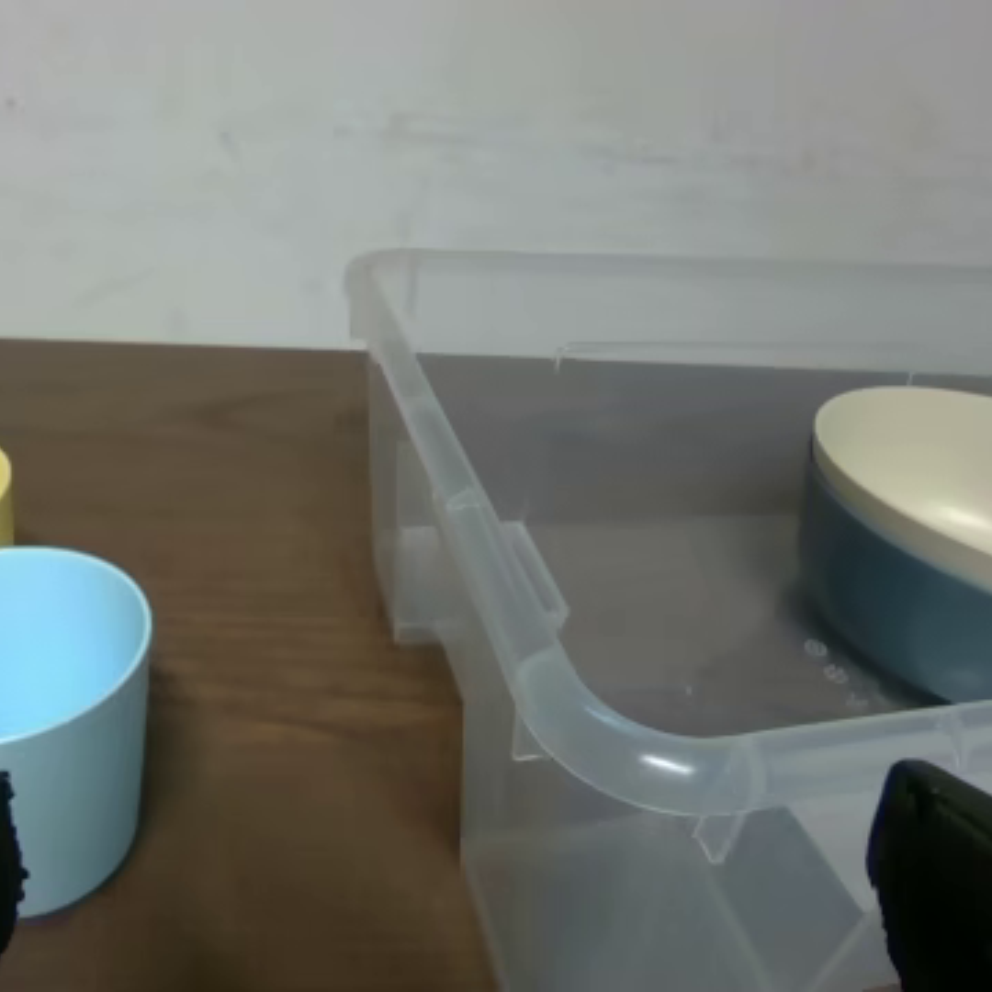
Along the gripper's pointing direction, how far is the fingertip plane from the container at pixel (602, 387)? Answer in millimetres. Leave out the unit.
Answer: 326
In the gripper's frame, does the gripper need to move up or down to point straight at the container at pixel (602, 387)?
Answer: down
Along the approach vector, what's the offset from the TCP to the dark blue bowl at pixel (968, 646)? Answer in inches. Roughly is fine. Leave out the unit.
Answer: 8
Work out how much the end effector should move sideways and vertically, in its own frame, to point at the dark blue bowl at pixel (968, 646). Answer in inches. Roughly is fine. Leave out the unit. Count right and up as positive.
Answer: +8, -5
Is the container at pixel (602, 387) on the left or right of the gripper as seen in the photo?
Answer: right
